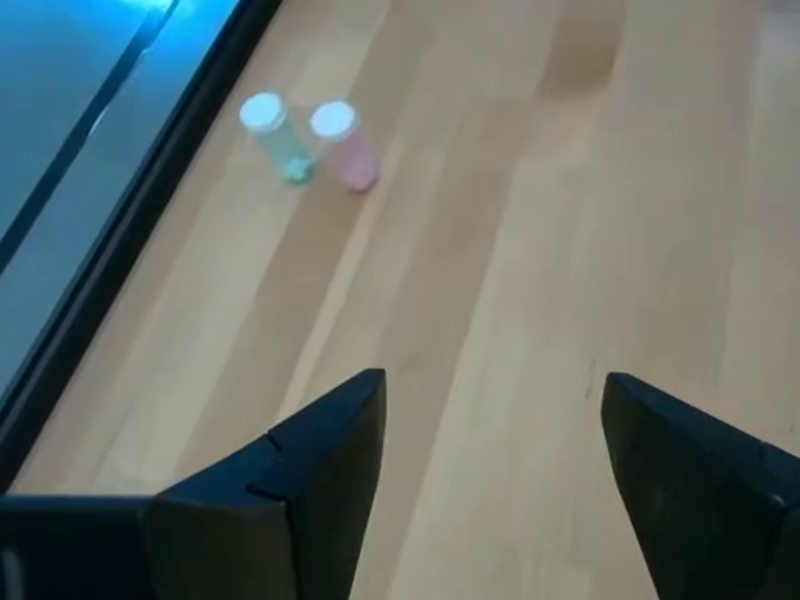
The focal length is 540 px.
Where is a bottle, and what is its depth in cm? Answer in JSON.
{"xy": [264, 115], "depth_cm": 33.0}
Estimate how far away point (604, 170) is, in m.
0.353
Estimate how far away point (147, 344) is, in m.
0.351
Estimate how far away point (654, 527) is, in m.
0.085
